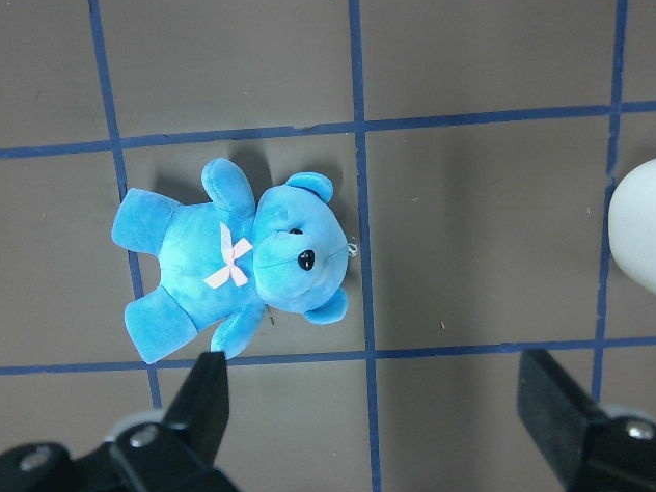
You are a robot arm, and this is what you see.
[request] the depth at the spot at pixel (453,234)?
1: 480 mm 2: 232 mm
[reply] 1
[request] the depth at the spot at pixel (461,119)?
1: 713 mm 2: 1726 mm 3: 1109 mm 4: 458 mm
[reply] 4
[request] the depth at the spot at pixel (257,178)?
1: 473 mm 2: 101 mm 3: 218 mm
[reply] 1
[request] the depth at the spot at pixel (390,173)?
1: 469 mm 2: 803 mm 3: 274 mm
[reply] 1
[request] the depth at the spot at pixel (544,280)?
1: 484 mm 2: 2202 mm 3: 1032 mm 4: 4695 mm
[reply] 1
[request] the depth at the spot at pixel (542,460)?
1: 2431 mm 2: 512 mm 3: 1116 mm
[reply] 2
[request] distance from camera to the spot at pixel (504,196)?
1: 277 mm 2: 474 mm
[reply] 2
